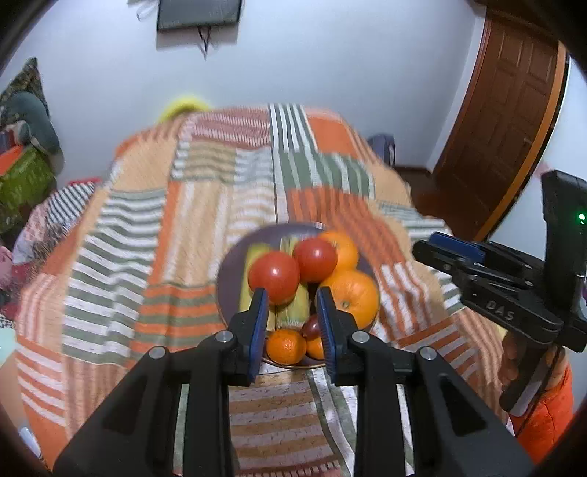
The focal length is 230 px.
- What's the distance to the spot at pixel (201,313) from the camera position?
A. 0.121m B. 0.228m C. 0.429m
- B
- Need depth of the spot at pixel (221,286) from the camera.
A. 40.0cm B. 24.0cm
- B
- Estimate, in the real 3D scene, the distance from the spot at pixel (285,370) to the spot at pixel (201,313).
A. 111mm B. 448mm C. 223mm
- A
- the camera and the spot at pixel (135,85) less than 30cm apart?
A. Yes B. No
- B
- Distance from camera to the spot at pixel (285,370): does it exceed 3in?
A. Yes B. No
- A
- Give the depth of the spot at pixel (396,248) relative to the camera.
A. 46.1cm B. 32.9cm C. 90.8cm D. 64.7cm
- B
